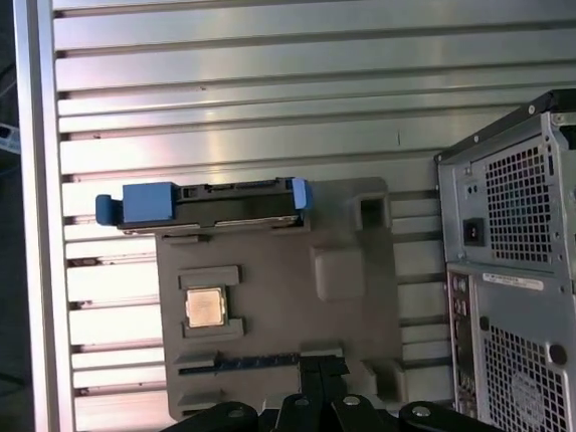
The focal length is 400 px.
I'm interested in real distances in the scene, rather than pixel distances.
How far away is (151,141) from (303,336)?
0.762 feet

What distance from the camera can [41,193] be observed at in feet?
1.242

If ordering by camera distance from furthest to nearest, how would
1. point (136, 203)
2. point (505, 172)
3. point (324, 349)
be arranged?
point (324, 349)
point (505, 172)
point (136, 203)

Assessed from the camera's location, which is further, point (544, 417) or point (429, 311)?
point (429, 311)

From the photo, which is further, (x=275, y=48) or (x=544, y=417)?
(x=275, y=48)

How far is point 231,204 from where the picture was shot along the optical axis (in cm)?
22.1

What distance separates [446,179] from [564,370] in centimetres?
19.6

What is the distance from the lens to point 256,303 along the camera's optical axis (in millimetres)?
364

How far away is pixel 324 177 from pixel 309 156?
25 millimetres

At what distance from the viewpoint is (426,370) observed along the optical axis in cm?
36.9

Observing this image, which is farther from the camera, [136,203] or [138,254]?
[138,254]

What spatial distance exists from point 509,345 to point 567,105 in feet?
0.518

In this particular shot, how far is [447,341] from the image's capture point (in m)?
0.371

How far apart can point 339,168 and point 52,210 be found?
27.3cm

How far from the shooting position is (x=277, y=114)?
1.255 ft

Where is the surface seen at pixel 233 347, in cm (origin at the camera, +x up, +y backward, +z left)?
(-12.0, -36.2, 4.9)

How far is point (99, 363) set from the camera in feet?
1.214

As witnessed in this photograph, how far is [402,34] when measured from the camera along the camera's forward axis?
0.387m

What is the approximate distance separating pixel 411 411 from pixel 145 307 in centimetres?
31.5

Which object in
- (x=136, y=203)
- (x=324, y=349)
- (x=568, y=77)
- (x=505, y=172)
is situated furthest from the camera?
(x=568, y=77)

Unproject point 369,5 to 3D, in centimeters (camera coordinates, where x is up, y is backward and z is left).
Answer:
(20.6, -38.9, -8.0)

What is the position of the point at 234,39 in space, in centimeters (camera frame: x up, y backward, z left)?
(17.0, -38.7, 5.1)

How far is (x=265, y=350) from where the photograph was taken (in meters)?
0.363
